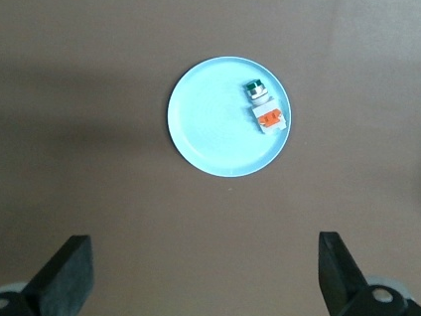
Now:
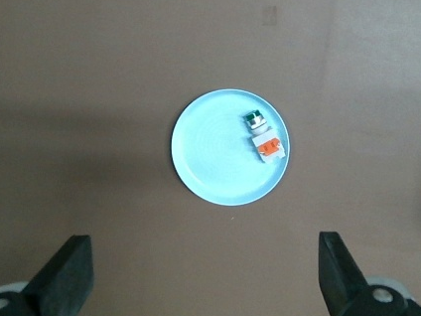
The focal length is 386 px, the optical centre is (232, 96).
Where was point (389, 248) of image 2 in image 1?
[387, 222]
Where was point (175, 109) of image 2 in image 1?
[172, 75]
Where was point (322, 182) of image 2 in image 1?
[322, 154]
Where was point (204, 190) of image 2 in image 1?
[201, 160]
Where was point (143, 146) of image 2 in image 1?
[138, 114]
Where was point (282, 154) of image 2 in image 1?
[283, 126]
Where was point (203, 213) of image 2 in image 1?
[199, 183]
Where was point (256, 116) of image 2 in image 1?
[257, 86]
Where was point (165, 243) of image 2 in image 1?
[160, 213]
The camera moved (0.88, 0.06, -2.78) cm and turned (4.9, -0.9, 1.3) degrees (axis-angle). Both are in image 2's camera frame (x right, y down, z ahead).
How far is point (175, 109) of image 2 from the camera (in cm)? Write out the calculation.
Match in image 1: (172, 75)
Lens distortion: small
Corrected for the turn = (172, 75) rotated by (-4.9, 0.9, -1.3) degrees = (178, 109)
Disparity in x = 178 - 175 = 3 px, too small to triangulate
Depth ≈ 61.5 cm
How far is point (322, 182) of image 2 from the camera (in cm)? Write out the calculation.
Match in image 1: (322, 154)
Lens distortion: small
Corrected for the turn = (322, 154) rotated by (-4.9, 0.9, -1.3) degrees = (332, 186)
Disparity in x = 332 - 322 = 10 px
Pixels from centre = 332 - 232 = 100 px
Depth = (focal length × move right - pixels from centre × move ahead) / disparity = (386 × 0.88 - 100 × (-2.78)) / 10 = (339.68 - (-278)) / 10 = 617.68 / 10 = 61.8 cm
